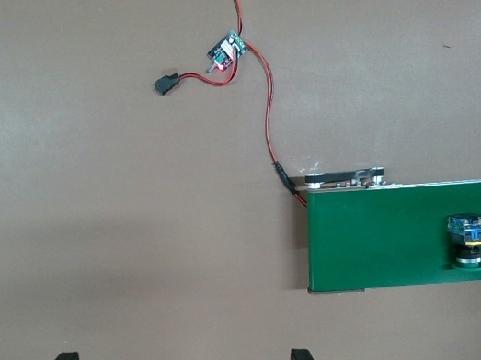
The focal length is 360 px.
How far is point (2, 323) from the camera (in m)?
0.622
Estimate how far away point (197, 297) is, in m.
0.609
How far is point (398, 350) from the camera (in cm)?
62.3
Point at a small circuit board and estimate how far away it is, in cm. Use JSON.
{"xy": [222, 52], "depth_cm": 52.4}
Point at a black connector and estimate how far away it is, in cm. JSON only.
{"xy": [163, 84], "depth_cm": 53.1}
